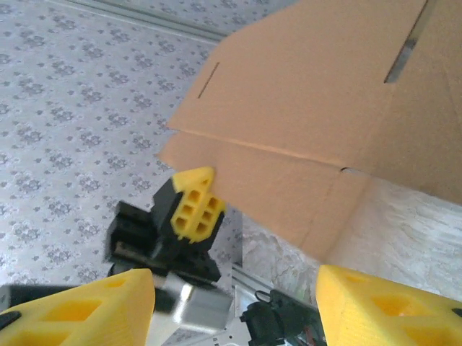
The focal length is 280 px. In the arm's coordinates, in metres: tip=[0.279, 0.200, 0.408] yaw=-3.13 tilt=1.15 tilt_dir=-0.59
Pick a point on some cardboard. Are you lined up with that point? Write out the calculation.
Cardboard: at (289, 108)
Spot straight below the gripper: right of the picture
Error right in the picture ≈ -0.072 m
Error up in the picture ≈ 0.094 m
Picture right, in the arm's axes = (cos(yaw), sin(yaw)) = (cos(-3.13), sin(-3.13)) = (-1.000, -0.012)
Picture up, in the arm's axes = (-sin(yaw), cos(yaw)) = (0.012, -1.000)
Move = error right × picture right + error up × picture up = -0.072 × (-1.000, -0.012) + 0.094 × (0.012, -1.000) = (0.073, -0.093) m
Goal = tip + move = (0.279, 0.200) + (0.073, -0.093) = (0.352, 0.107) m
Length of the move = √(0.073² + (-0.093)²) = 0.118 m
Lined up (within 0.02 m)? 0.118 ≥ 0.02, so no
